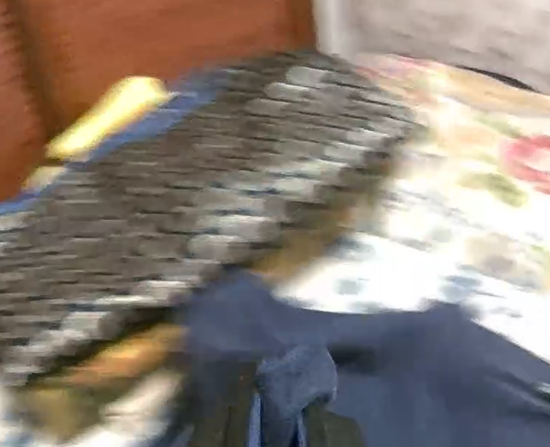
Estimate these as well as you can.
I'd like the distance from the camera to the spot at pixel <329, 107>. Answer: approximately 29.3 centimeters
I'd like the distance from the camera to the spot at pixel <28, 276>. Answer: approximately 23.8 centimeters
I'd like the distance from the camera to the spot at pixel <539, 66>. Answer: approximately 155.4 centimeters
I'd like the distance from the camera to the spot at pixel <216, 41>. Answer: approximately 96.0 centimeters
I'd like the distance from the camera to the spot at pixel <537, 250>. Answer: approximately 64.1 centimeters
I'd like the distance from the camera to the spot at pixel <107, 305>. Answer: approximately 22.1 centimeters
